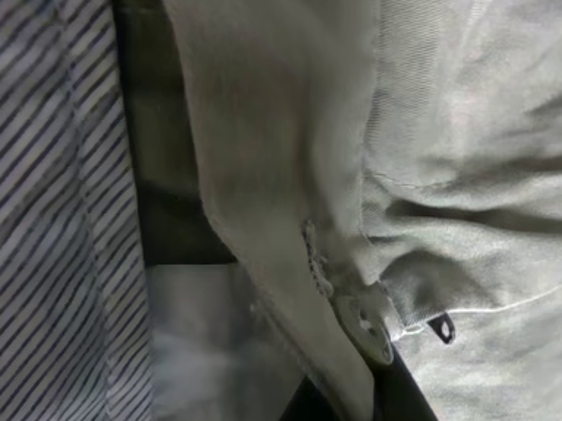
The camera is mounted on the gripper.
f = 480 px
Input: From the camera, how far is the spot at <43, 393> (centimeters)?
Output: 9.1
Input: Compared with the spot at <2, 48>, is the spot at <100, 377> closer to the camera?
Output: no
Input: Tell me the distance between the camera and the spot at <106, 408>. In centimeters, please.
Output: 9.9
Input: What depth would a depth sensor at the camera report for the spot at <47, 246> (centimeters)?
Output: 8.4
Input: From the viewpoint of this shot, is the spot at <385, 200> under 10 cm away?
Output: no
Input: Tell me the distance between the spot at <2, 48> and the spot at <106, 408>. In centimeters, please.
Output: 6.7
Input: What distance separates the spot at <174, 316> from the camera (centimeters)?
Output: 10.4
